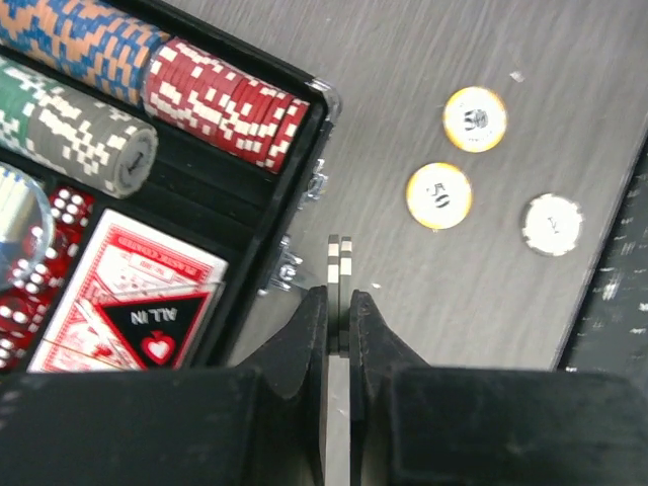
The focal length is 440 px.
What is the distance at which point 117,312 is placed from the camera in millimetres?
216

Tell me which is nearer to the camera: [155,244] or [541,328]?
[155,244]

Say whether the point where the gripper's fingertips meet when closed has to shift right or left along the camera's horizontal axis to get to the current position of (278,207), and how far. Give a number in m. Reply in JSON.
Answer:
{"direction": "left", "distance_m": 0.026}

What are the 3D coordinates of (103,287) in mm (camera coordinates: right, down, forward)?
(-109, 22, 221)

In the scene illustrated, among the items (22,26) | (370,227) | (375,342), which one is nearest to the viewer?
(375,342)

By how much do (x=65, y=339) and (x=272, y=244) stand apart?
0.112m

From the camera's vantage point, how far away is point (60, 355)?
0.720 feet

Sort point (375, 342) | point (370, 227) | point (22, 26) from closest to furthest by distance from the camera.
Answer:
point (375, 342)
point (22, 26)
point (370, 227)

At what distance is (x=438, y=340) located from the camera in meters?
0.265

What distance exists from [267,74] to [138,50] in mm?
61

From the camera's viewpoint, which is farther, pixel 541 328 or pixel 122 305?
pixel 541 328

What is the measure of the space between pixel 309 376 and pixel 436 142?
216mm

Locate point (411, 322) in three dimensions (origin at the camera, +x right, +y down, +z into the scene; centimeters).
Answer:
(5.3, 4.8, 26.4)

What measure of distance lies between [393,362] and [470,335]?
20.4 centimetres

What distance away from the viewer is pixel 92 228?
0.223m

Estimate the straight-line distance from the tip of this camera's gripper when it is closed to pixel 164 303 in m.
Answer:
0.107

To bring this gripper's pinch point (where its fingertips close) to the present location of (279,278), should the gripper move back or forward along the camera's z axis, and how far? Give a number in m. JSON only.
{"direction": "forward", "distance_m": 0.075}

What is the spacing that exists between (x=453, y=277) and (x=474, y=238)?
0.028 m

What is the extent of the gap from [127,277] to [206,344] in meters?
0.053

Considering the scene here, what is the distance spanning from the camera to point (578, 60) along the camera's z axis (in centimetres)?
27.4

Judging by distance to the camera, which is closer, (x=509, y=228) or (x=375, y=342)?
(x=375, y=342)

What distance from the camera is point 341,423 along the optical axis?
260mm

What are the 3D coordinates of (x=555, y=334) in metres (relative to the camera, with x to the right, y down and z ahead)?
(0.149, 0.059, 0.273)

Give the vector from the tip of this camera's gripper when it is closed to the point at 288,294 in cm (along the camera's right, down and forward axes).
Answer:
(-2.4, 1.1, 10.7)

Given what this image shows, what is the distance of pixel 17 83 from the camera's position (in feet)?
0.653

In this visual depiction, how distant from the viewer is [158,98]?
208 mm

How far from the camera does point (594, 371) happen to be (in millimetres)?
274
